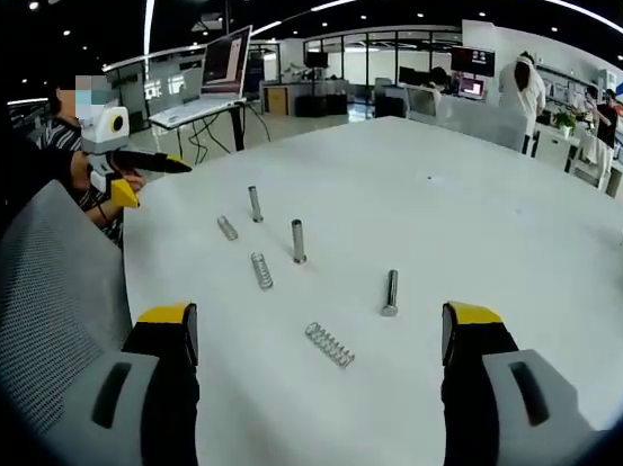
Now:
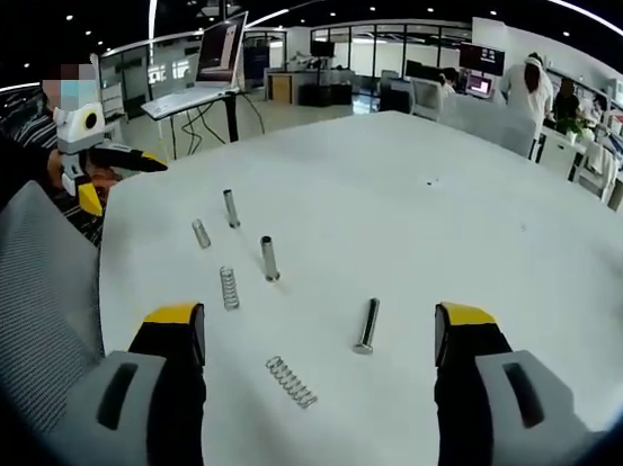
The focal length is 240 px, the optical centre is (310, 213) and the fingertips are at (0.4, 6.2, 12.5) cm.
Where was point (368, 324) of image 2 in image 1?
[390, 290]
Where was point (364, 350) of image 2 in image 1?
[390, 312]
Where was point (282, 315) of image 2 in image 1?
[313, 290]
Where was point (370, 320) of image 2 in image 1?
[391, 287]
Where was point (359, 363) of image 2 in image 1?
[385, 325]
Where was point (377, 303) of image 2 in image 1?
[396, 273]
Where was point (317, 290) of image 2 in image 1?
[341, 268]
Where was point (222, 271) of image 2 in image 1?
[253, 257]
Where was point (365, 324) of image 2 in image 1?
[387, 290]
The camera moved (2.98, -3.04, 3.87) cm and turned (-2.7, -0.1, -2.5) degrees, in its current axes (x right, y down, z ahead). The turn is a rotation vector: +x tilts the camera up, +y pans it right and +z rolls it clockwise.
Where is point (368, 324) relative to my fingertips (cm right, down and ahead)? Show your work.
Same point in image 1: (390, 290)
Lens distortion: too large to triangulate
Depth ~ 21.7 cm
Right of the camera ~ 5.9 cm
Down from the camera ~ 11.2 cm
Offset = (right, down, depth) - fingertips = (5.9, 11.2, 21.7) - (0.4, 6.2, 12.5) = (5.5, 5.0, 9.2) cm
Between the fingers? no
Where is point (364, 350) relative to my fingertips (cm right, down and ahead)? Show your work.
Same point in image 1: (390, 312)
Lens distortion: too large to triangulate
Depth ~ 19.6 cm
Right of the camera ~ 5.1 cm
Down from the camera ~ 13.1 cm
Offset = (right, down, depth) - fingertips = (5.1, 13.1, 19.6) - (0.4, 6.2, 12.5) = (4.7, 6.9, 7.1) cm
Between the fingers? no
